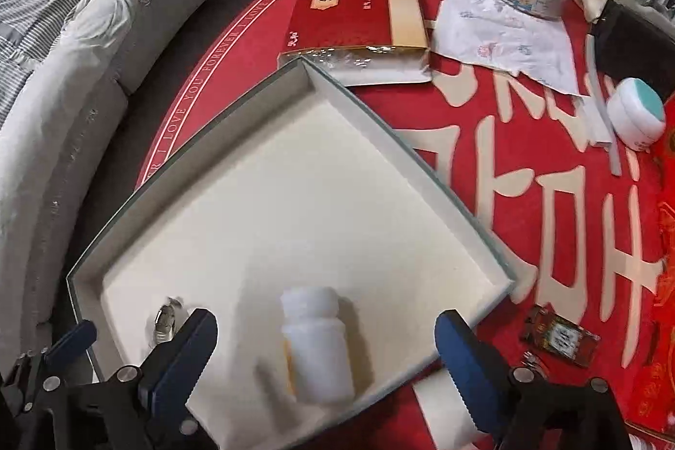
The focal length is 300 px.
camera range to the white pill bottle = 14.2 cm
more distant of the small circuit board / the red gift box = the red gift box
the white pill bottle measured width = 3.2 cm
